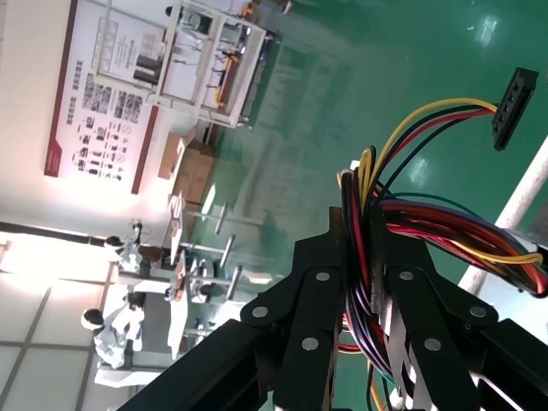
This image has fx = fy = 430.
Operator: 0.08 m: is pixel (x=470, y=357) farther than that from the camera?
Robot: Yes
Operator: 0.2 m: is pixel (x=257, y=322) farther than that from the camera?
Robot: No
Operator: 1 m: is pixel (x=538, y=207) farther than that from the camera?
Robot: No
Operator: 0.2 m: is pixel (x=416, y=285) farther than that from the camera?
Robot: No
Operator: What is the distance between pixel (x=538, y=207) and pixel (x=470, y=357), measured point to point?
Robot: 23.3 in
